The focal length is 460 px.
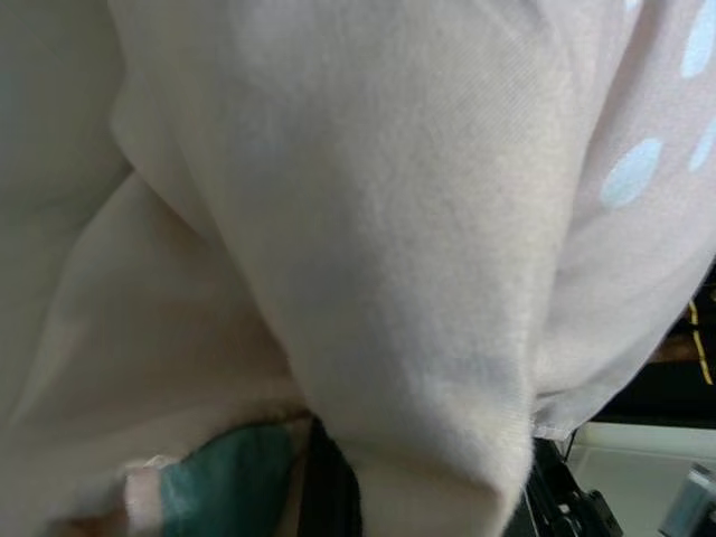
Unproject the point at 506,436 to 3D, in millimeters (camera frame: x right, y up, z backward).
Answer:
(20, -24, -63)

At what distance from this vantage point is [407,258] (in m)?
0.07

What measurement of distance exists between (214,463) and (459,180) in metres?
0.06

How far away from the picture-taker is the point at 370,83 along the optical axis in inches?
2.62

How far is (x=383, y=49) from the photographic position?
6.6 cm

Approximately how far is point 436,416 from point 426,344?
0.01 m

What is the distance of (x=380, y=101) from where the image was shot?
6.7cm

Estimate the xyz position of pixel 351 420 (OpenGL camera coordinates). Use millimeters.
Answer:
(-1, -23, -68)

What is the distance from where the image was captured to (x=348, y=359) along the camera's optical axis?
68 mm

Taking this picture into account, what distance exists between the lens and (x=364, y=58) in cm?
6.6

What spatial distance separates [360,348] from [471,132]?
0.04 m

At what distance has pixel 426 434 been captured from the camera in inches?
2.54

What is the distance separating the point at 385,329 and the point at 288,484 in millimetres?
37

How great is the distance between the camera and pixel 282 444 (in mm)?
79

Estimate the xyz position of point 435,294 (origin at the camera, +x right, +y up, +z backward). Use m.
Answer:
(0.011, -0.004, -0.068)

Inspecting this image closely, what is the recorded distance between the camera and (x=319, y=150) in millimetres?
67
